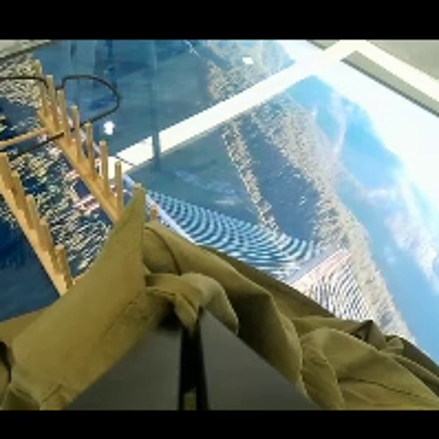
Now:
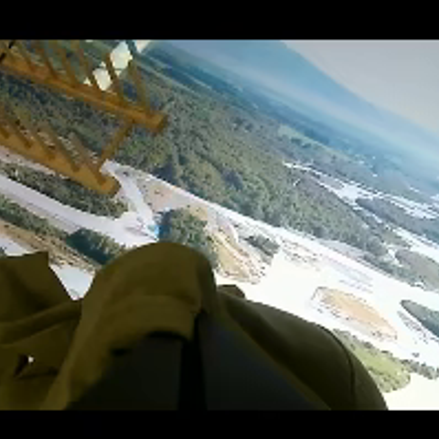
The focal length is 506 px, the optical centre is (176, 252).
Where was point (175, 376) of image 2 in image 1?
on the gripper
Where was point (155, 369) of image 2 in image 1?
on the gripper
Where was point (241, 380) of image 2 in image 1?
on the gripper
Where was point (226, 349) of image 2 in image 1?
on the gripper
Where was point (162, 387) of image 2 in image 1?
on the gripper
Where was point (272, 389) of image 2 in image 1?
on the gripper
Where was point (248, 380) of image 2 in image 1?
on the gripper
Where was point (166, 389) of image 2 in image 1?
on the gripper
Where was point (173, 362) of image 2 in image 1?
on the gripper
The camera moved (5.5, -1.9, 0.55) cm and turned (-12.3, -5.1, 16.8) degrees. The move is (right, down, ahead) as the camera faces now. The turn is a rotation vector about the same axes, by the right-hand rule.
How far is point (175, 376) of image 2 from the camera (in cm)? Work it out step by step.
Same point in image 1: it moves with the camera, so can't triangulate
Estimated depth ≈ 11.5 cm
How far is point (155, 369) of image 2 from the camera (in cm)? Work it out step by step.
Same point in image 1: it moves with the camera, so can't triangulate
Estimated depth ≈ 11.8 cm
